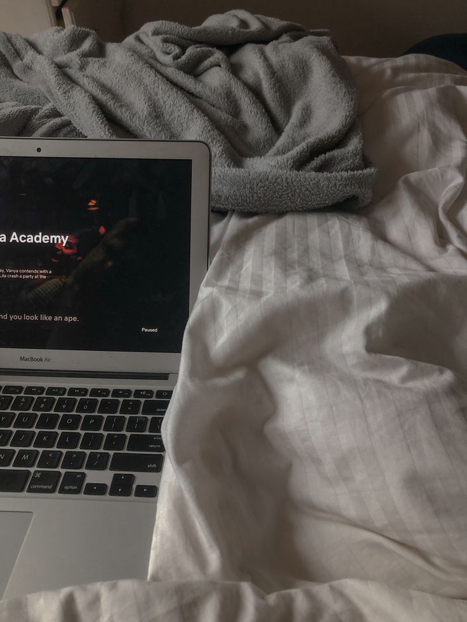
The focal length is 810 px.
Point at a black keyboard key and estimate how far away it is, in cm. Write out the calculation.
Position in the image: (136, 462)
Opposite edges: (110, 462), (162, 463)
Apparent size = sqrt((162 - 110)^2 + (463 - 462)^2) = 52 px
Physical size: about 3.9 cm
Depth = focal length * physical size / apparent size = 810 * 3.9 / 52 = 60.8 cm
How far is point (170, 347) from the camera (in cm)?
69.8
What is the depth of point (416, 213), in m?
0.754
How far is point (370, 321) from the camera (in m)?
0.596
